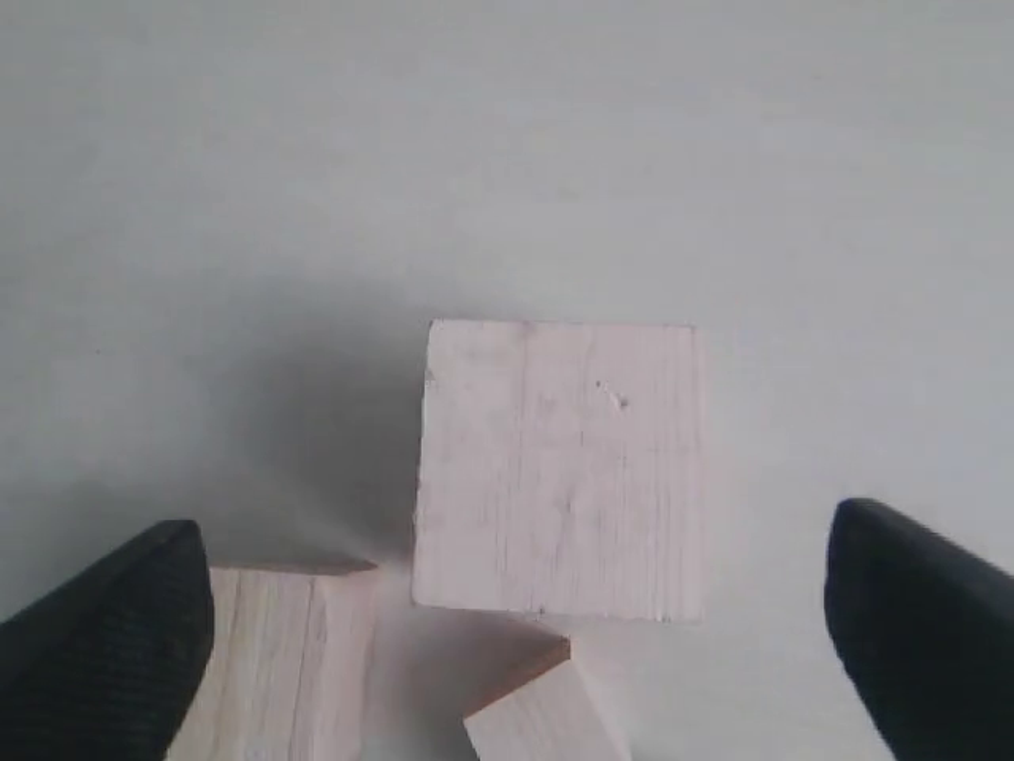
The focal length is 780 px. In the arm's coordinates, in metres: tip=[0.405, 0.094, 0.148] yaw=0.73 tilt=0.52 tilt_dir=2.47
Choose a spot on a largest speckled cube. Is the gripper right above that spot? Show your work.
Largest speckled cube: pixel (558, 468)
Going straight down, the gripper lands at: (535, 529)
Gap right in the picture ≈ 0.006 m
Gap up in the picture ≈ 0.015 m
Picture right, in the arm's axes = (cos(yaw), sin(yaw)) = (cos(0.73), sin(0.73)) = (0.745, 0.667)
Picture up, in the arm's axes = (-sin(yaw), cos(yaw)) = (-0.667, 0.745)
Move = gap right × picture right + gap up × picture up = 0.006 × (0.745, 0.667) + 0.015 × (-0.667, 0.745) = (-0.006, 0.015) m
Target = tip + move = (0.405, 0.094) + (-0.006, 0.015) = (0.399, 0.109) m
Distance to move = √((-0.006)² + 0.015²) = 0.016 m
Lined up (within 0.02 m)? 0.016 < 0.02, so yes
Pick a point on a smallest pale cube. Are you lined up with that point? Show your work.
Smallest pale cube: pixel (547, 722)
Going straight down, the gripper lands at: (535, 529)
Gap right in the picture ≈ 0.002 m
Gap up in the picture ≈ -0.062 m
Picture right, in the arm's axes = (cos(yaw), sin(yaw)) = (cos(0.73), sin(0.73)) = (0.745, 0.667)
Picture up, in the arm's axes = (-sin(yaw), cos(yaw)) = (-0.667, 0.745)
Move = gap right × picture right + gap up × picture up = 0.002 × (0.745, 0.667) + (-0.062) × (-0.667, 0.745) = (0.043, -0.045) m
Target = tip + move = (0.405, 0.094) + (0.043, -0.045) = (0.448, 0.049) m
Distance to move = √(0.043² + (-0.045)²) = 0.062 m
Lined up (within 0.02 m)? 0.062 ≥ 0.02, so no
